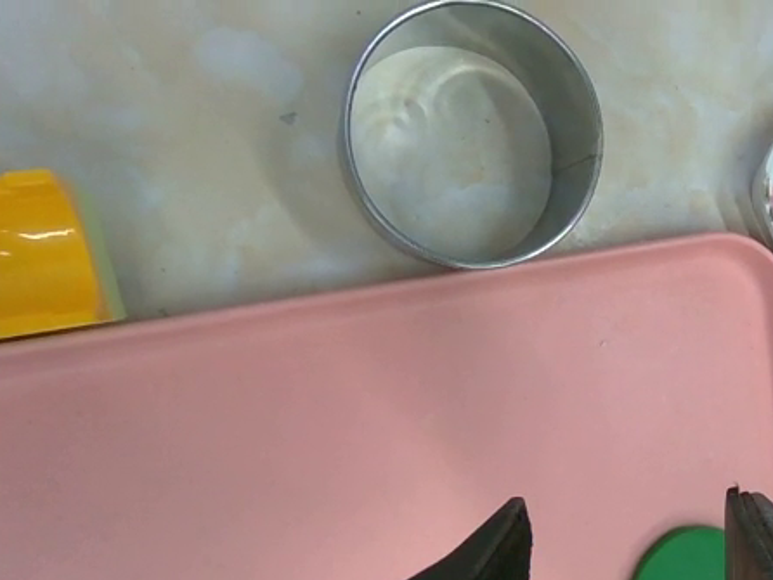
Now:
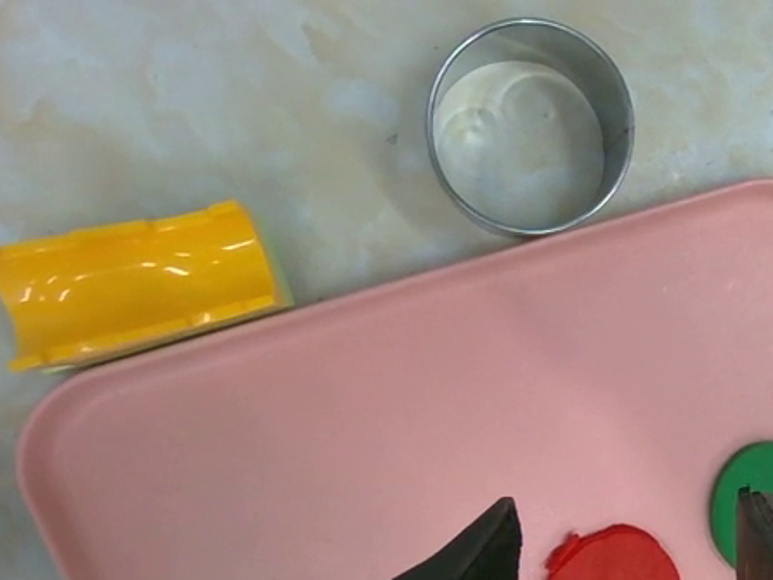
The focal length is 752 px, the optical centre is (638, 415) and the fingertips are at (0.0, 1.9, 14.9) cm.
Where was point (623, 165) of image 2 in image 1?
[583, 198]
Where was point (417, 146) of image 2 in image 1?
[323, 131]
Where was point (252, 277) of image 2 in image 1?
[60, 282]
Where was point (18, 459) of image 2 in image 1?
out of view
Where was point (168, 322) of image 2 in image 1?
out of view
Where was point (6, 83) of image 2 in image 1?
out of view
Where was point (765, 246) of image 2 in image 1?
[721, 310]
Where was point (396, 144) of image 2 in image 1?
[292, 125]
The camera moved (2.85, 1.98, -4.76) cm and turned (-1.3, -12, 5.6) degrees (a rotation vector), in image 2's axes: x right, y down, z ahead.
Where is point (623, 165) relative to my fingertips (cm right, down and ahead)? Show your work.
Match in image 1: (583, 198)
Lens distortion: small
With the camera's turn undone = (583, 198) rotated by (1.3, 12, -5.6) degrees = (719, 177)
Disparity in x = 719 - 623 = 96 px
Pixels from centre = 719 - 638 = 81 px
Depth = (focal length * move right - pixels from centre * move ahead) / disparity = (752 * 2.85 - 81 * (-4.76)) / 96 = (2143.2 - (-385.56)) / 96 = 2528.76 / 96 = 26.3 cm
Right of the camera = (x - centre x) * depth / focal length = (623 - 638) * 26.3 / 752 = -0.5 cm
Down from the camera = (y - centre y) * depth / focal length = (165 - 415) * 26.3 / 752 = -8.7 cm
From the fingertips = (right, down, depth) - fingertips = (-0.5, -8.7, 26.3) - (0.0, 1.9, 14.9) = (-0.5, -10.6, 11.4) cm
Between the fingers? no
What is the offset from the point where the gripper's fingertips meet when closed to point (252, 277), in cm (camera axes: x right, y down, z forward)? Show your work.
Match in image 1: (60, 282)
Lens distortion: small
With the camera's turn undone = (60, 282) rotated by (1.3, 12, -5.6) degrees = (268, 325)
Disparity in y = 325 - 277 = 48 px
Pixels from centre = 325 - 415 = -90 px
Depth = (focal length * move down - pixels from centre * move ahead) / disparity = (752 * 1.98 - (-90) * (-4.76)) / 48 = (1488.96 - 428.4) / 48 = 1060.56 / 48 = 22.1 cm
Right of the camera: about -11.5 cm
Down from the camera: about -4.1 cm
From the fingertips = (right, down, depth) - fingertips = (-11.5, -4.1, 22.1) - (0.0, 1.9, 14.9) = (-11.5, -6.0, 7.2) cm
Between the fingers? no
